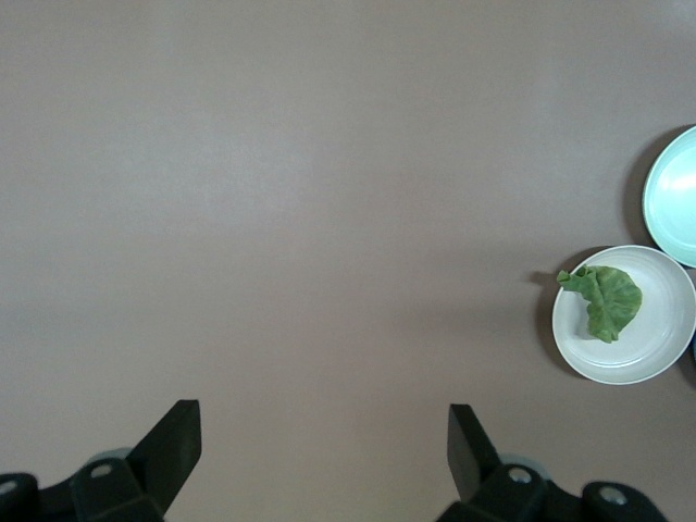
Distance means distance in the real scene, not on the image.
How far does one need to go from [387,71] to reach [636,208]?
0.394 metres

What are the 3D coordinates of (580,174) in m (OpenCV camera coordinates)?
(0.316, -0.126, 0.578)

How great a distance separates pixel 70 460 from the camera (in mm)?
654

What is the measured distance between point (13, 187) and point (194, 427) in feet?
2.121

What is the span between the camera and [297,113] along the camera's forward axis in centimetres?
57.7

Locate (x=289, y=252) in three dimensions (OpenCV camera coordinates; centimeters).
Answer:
(-8.8, -1.8, 60.3)

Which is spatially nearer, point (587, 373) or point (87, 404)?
point (587, 373)

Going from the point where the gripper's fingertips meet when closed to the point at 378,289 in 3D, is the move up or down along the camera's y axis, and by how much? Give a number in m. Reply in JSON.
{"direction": "up", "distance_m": 0.028}

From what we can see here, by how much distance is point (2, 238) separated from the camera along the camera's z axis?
1.999 ft

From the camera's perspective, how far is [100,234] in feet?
1.987

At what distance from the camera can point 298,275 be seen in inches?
23.89

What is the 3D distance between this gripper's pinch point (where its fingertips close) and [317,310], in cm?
45.1

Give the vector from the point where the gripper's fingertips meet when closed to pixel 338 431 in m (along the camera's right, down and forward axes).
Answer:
(-0.009, 0.188, 0.473)

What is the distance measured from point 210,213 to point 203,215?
0.033 feet

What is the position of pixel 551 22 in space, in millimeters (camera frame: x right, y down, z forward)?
(266, -323, 553)

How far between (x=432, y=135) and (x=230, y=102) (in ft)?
0.923

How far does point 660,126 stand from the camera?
1.859 ft

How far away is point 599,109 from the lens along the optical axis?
56.6 cm

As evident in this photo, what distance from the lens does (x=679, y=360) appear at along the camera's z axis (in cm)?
60.9

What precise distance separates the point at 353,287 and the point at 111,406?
0.416 meters

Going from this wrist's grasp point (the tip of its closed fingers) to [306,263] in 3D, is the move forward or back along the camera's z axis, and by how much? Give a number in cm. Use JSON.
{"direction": "forward", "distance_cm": 44.0}

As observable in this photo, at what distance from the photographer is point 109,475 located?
0.103m

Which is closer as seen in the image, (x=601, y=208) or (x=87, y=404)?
(x=601, y=208)

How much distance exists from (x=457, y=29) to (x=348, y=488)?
681mm

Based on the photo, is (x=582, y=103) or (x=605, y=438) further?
(x=605, y=438)
